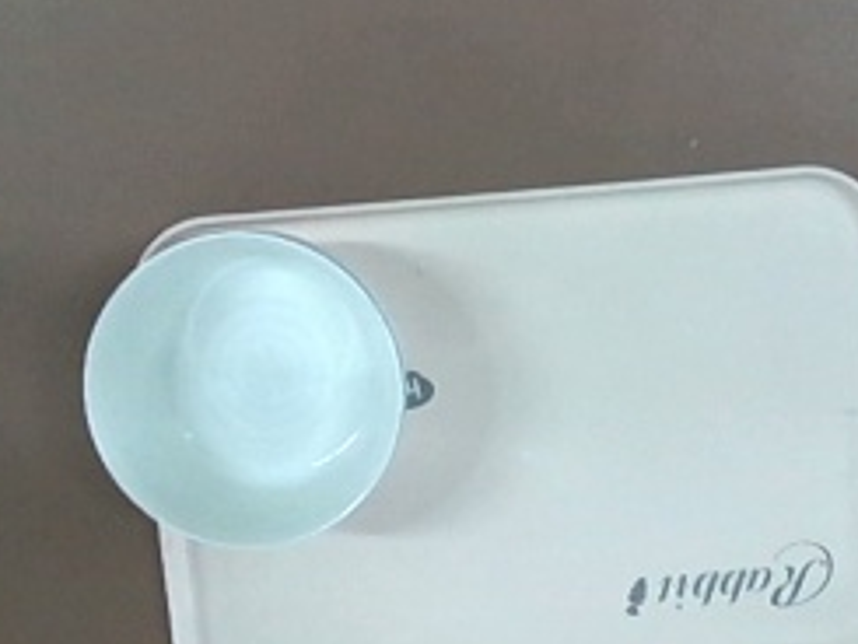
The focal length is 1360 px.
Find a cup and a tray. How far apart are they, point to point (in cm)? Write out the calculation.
Cup: pixel (253, 386), depth ≈ 54.5 cm
Tray: pixel (635, 509), depth ≈ 56.2 cm
Difference in the image plane ≈ 16.3 cm
Depth difference = 56.2 - 54.5 = 1.7 cm
Total distance = √(difference in the image plane² + depth difference²) = √(16.3² + 1.7²) = 16.4 cm
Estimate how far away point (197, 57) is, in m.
0.545
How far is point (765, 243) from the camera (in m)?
0.548
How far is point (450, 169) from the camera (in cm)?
54.9
